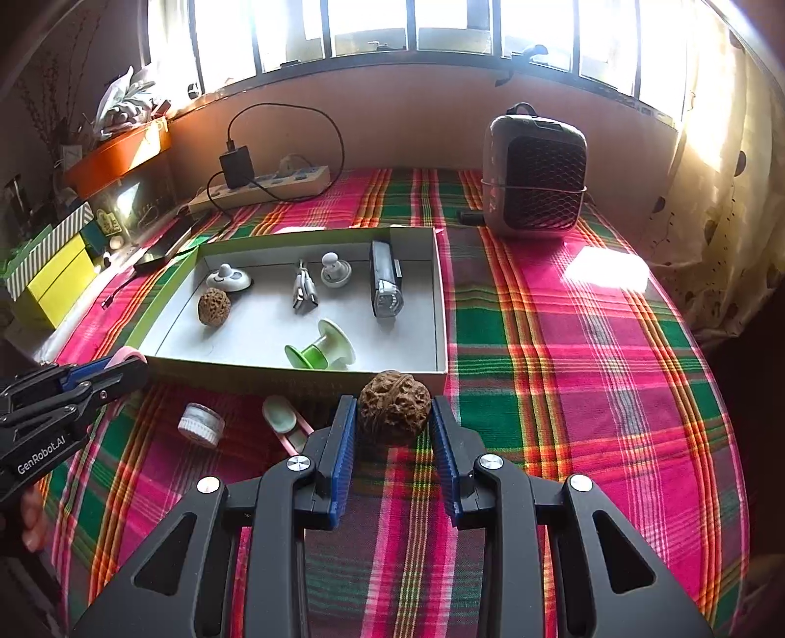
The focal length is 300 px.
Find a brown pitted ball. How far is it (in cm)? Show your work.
Location: (393, 404)
Opposite edges: (393, 446), (396, 371)
Size in the image = √((396 - 393)² + (446 - 371)²) = 75 px
Real size ≈ 2.9 cm
Depth = focal length × real size / size in the image = 300 × 2.9 / 75 = 11.6 cm
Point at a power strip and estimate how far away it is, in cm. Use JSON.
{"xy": [306, 182], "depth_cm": 39.5}
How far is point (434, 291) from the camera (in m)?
0.231
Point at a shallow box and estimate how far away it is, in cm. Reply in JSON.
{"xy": [241, 355], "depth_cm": 20.4}
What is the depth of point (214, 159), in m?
0.474
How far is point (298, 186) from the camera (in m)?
0.397
